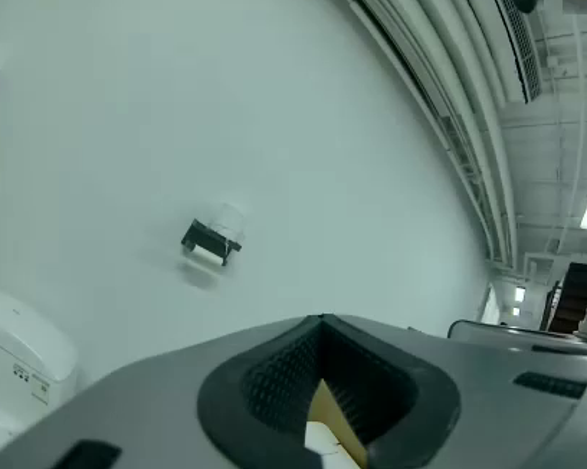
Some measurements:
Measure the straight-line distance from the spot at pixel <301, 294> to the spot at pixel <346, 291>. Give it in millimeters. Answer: 289 mm.
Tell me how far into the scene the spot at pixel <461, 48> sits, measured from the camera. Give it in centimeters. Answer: 76.7 cm.
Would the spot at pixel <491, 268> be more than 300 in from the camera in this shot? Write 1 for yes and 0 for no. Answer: 0
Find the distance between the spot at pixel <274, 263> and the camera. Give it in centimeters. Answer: 87.9 cm.
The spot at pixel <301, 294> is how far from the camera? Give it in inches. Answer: 38.2 in.
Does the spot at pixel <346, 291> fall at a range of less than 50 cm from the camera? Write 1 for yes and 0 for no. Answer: 0
